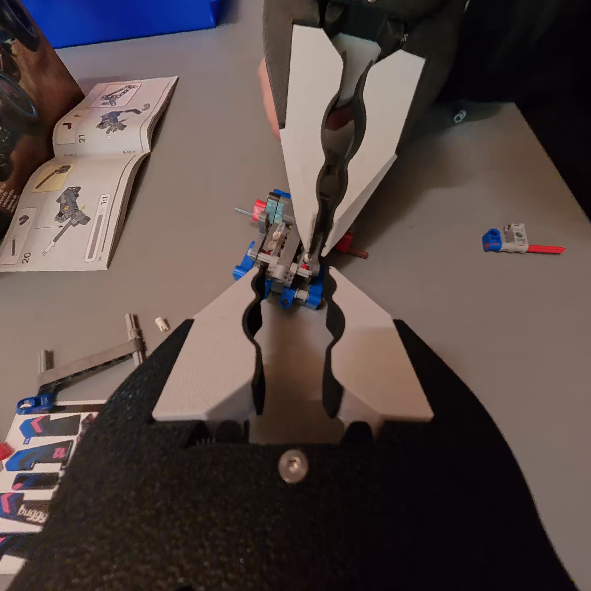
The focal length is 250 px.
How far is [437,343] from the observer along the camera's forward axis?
0.155m

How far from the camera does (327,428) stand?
5.53 inches

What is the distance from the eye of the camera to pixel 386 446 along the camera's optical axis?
6.2 centimetres

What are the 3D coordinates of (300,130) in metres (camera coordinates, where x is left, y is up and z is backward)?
(-0.003, 0.082, -0.124)

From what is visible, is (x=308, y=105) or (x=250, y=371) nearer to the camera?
(x=250, y=371)

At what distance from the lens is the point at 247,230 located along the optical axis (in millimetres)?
202

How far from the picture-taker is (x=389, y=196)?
20.5cm

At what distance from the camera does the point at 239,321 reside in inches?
3.70

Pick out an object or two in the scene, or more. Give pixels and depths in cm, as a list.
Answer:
- red axle [545, 249]: 16.9 cm
- open instruction booklet [79, 178]: 22.7 cm
- grey table [448, 319]: 16.1 cm
- sticker sheet [31, 453]: 14.6 cm
- product box [28, 96]: 23.2 cm

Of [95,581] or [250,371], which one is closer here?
[95,581]

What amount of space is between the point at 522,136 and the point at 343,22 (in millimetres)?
205

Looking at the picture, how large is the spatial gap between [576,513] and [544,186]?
0.216 metres

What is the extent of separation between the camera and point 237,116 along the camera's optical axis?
10.36 inches

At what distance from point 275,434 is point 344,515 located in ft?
0.355

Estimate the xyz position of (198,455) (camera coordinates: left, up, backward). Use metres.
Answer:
(0.020, -0.033, -0.051)

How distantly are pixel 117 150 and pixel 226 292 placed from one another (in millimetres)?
251

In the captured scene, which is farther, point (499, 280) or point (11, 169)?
point (11, 169)

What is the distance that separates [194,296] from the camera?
0.181 metres
